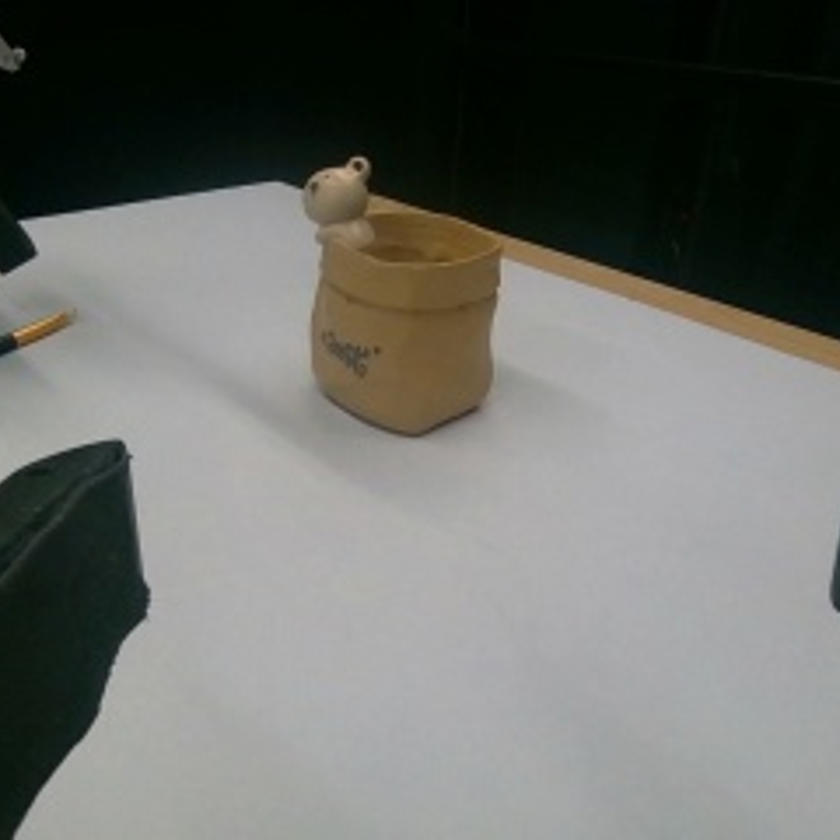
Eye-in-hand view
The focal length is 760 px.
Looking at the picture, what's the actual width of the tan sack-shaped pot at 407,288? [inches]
Maybe 3.0 inches.
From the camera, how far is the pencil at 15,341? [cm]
I'd estimate 38.6 centimetres.
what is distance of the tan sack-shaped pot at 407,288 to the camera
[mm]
It's about 295 millimetres away.
